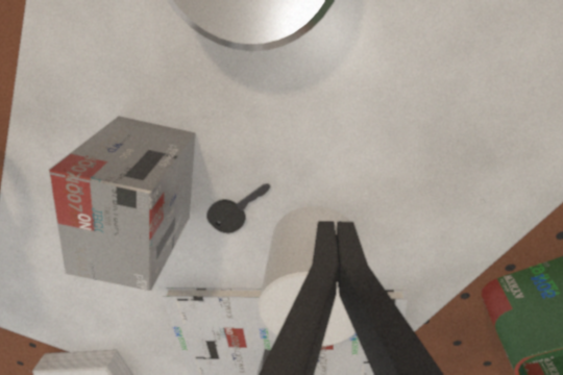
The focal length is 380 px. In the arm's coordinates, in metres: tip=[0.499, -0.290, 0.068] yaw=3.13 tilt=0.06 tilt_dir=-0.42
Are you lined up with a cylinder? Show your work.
Cylinder: pixel (293, 271)
Spot straight below the gripper: (332, 112)
Offset right in the image ≈ -0.018 m
Offset up in the image ≈ -0.066 m
Image right, in the arm's axes = (cos(yaw), sin(yaw)) = (cos(3.13), sin(3.13)) = (-1.000, 0.012)
Image up, in the arm's axes = (-sin(yaw), cos(yaw)) = (-0.012, -1.000)
Move = offset right × image right + offset up × image up = -0.018 × (-1.000, 0.012) + (-0.066) × (-0.012, -1.000) = (0.019, 0.066) m
Target = tip + move = (0.499, -0.290) + (0.019, 0.066) = (0.518, -0.224) m
Distance to move = √(0.019² + 0.066²) = 0.069 m
Lined up (within 0.02 m)? 0.069 ≥ 0.02, so no
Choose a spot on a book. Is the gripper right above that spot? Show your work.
Book: pixel (240, 334)
Spot straight below the gripper: (332, 112)
Offset right in the image ≈ -0.066 m
Offset up in the image ≈ -0.191 m
Image right, in the arm's axes = (cos(yaw), sin(yaw)) = (cos(3.13), sin(3.13)) = (-1.000, 0.012)
Image up, in the arm's axes = (-sin(yaw), cos(yaw)) = (-0.012, -1.000)
Move = offset right × image right + offset up × image up = -0.066 × (-1.000, 0.012) + (-0.191) × (-0.012, -1.000) = (0.068, 0.190) m
Target = tip + move = (0.499, -0.290) + (0.068, 0.190) = (0.567, -0.100) m
Distance to move = √(0.068² + 0.190²) = 0.202 m
Lined up (within 0.02 m)? 0.202 ≥ 0.02, so no
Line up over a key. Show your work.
Key: pixel (233, 211)
Spot straight below the gripper: (332, 112)
Offset right in the image ≈ -0.063 m
Offset up in the image ≈ -0.071 m
Image right, in the arm's axes = (cos(yaw), sin(yaw)) = (cos(3.13), sin(3.13)) = (-1.000, 0.012)
Image up, in the arm's axes = (-sin(yaw), cos(yaw)) = (-0.012, -1.000)
Move = offset right × image right + offset up × image up = -0.063 × (-1.000, 0.012) + (-0.071) × (-0.012, -1.000) = (0.064, 0.070) m
Target = tip + move = (0.499, -0.290) + (0.064, 0.070) = (0.563, -0.220) m
Distance to move = √(0.064² + 0.070²) = 0.095 m
Lined up before the move (within 0.02 m)? 0.095 ≥ 0.02, so no
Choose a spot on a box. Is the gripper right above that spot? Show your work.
Box: pixel (123, 201)
Spot straight below the gripper: (332, 112)
Offset right in the image ≈ -0.097 m
Offset up in the image ≈ -0.021 m
Image right, in the arm's axes = (cos(yaw), sin(yaw)) = (cos(3.13), sin(3.13)) = (-1.000, 0.012)
Image up, in the arm's axes = (-sin(yaw), cos(yaw)) = (-0.012, -1.000)
Move = offset right × image right + offset up × image up = -0.097 × (-1.000, 0.012) + (-0.021) × (-0.012, -1.000) = (0.097, 0.020) m
Target = tip + move = (0.499, -0.290) + (0.097, 0.020) = (0.596, -0.270) m
Distance to move = √(0.097² + 0.020²) = 0.099 m
Lined up (within 0.02 m)? 0.099 ≥ 0.02, so no
